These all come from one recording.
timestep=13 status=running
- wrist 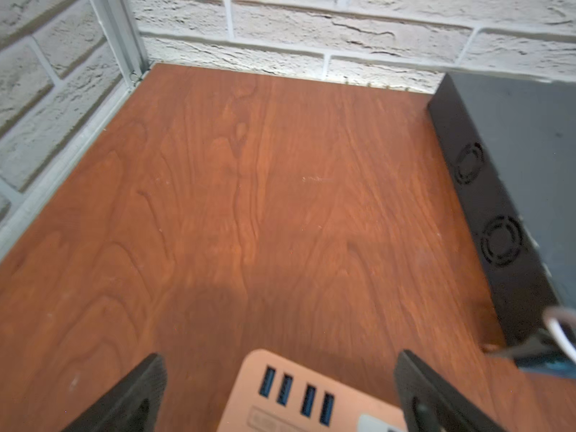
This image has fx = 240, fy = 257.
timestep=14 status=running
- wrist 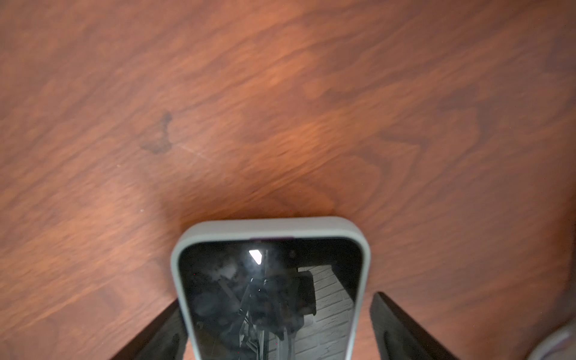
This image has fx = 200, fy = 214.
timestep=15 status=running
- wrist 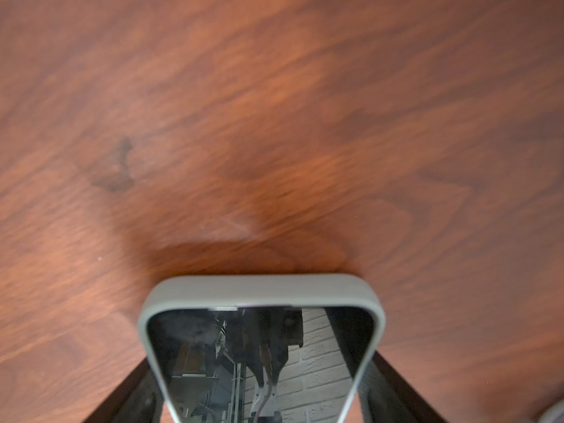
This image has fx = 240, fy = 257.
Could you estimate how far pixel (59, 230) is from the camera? 59 millimetres
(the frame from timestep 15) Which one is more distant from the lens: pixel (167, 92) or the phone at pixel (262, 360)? the phone at pixel (262, 360)
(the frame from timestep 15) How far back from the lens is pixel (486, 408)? 133 millimetres
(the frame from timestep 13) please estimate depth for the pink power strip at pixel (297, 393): 116 millimetres
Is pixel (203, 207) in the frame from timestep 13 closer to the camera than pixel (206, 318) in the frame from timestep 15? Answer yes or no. no
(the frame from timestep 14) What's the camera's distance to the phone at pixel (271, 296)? 82 millimetres
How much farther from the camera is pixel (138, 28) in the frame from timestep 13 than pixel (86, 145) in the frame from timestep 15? 316 millimetres
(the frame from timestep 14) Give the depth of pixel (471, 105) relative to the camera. 69 millimetres
